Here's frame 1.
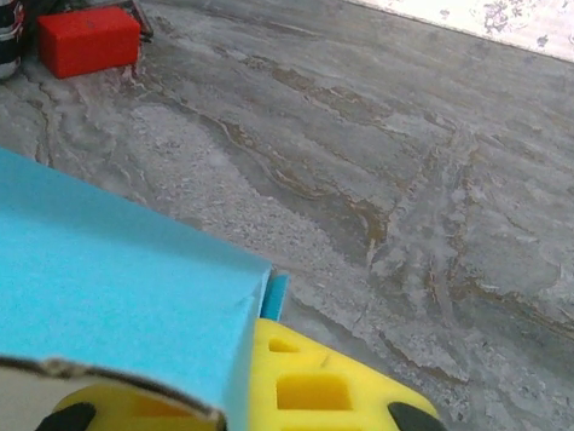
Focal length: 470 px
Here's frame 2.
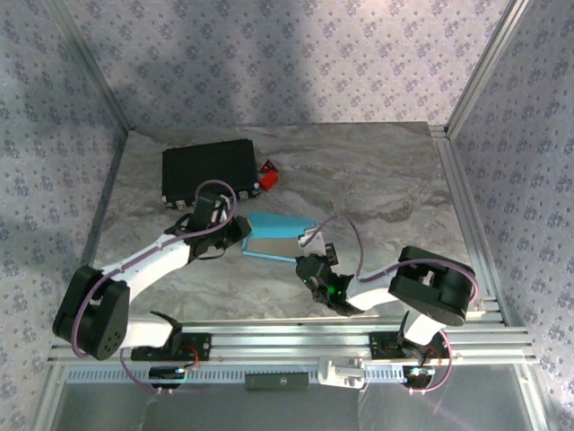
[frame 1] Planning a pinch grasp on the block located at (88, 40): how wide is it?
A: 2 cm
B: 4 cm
B
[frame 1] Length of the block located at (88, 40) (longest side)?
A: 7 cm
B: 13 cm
A
